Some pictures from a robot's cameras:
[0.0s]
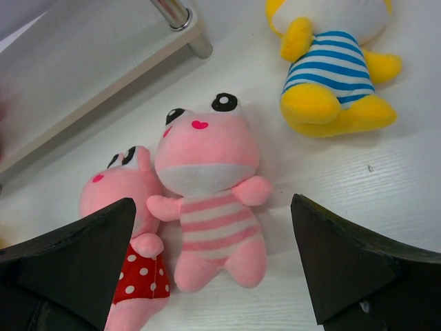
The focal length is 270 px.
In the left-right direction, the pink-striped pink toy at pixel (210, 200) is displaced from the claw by 5 mm to the left.
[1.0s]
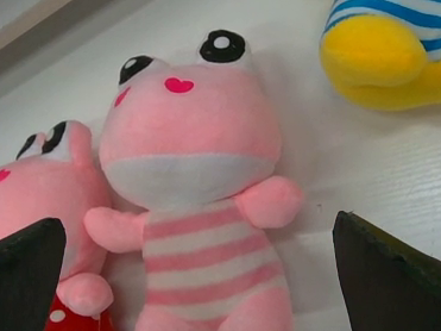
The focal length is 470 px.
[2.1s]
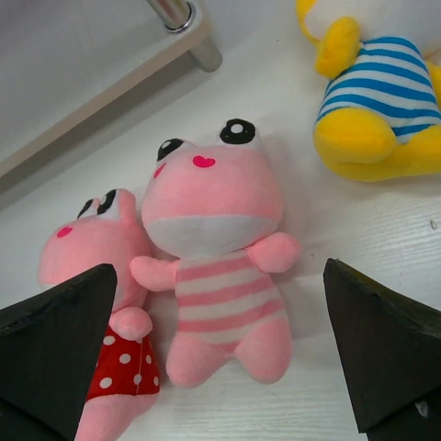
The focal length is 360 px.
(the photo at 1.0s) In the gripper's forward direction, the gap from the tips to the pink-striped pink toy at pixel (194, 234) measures 53 mm.
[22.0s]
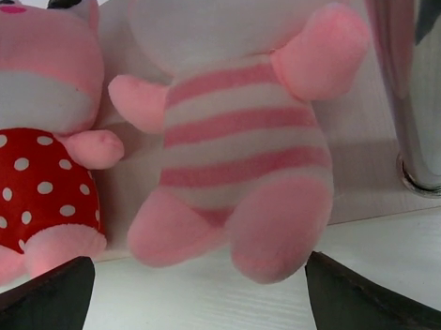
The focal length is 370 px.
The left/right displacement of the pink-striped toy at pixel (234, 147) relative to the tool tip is 14 mm to the right.
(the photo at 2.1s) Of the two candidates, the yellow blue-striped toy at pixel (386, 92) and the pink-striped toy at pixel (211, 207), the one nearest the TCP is the pink-striped toy.
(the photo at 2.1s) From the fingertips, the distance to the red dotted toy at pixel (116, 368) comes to 172 mm.
